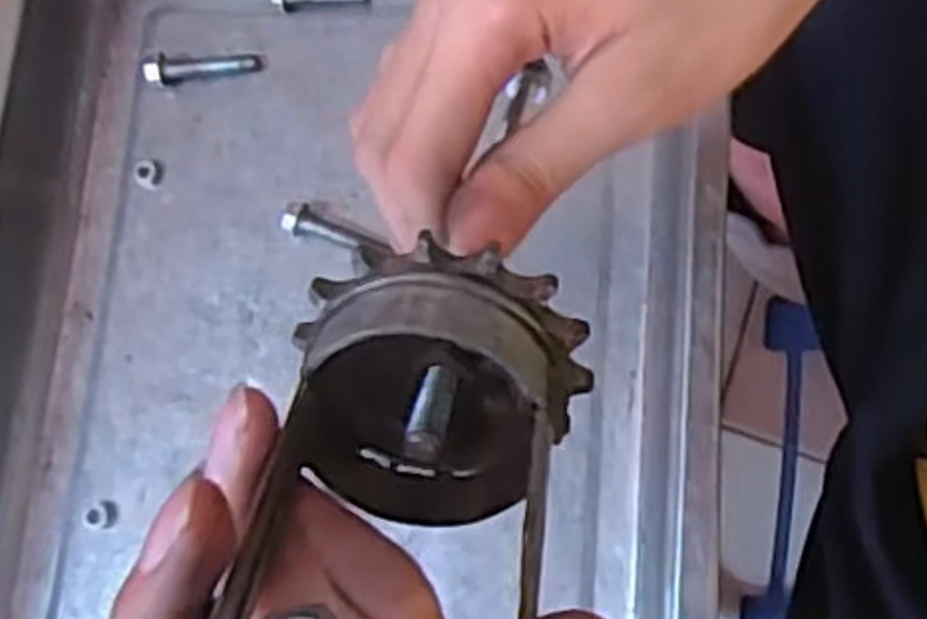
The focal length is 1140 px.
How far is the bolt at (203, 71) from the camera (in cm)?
47.9
